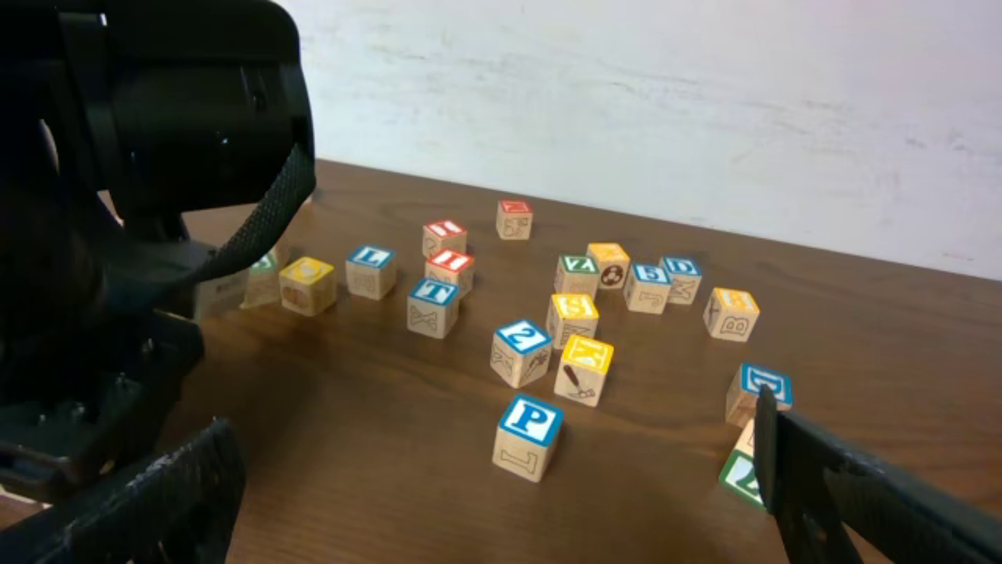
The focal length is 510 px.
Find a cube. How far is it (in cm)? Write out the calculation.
Location: (534, 417)
Edge pixels: (512, 471), (541, 401)
Span in the image = √((541 − 512)² + (471 − 401)²) = 76 px
Physical span ≈ 4.1 cm
Depth = focal length × physical span / span in the image = 510 × 4.1 / 76 = 27.5 cm
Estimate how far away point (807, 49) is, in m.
0.491
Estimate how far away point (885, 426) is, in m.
0.343
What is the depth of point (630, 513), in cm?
27.1
